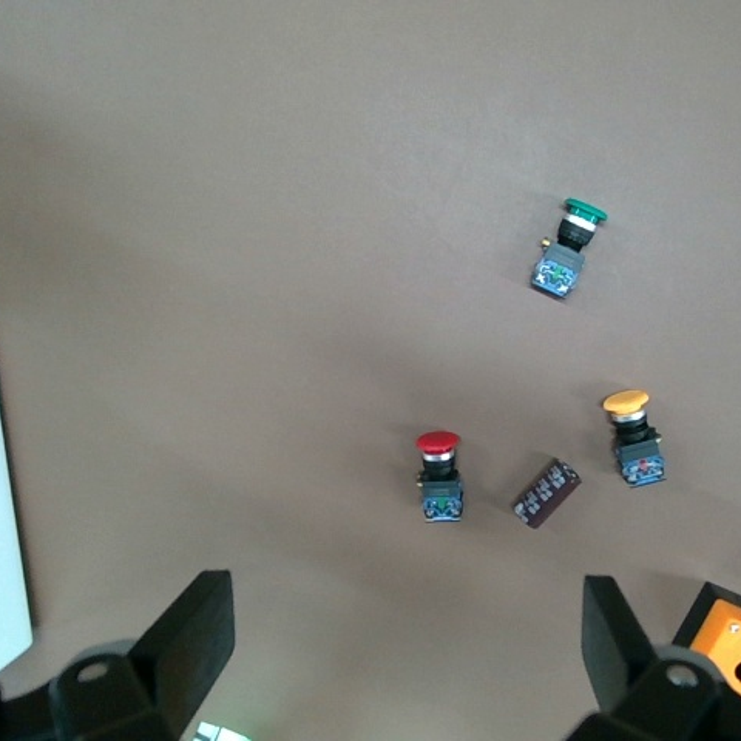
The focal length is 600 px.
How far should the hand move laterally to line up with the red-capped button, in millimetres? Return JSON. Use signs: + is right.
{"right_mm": 3}
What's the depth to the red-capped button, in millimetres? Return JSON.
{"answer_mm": 538}
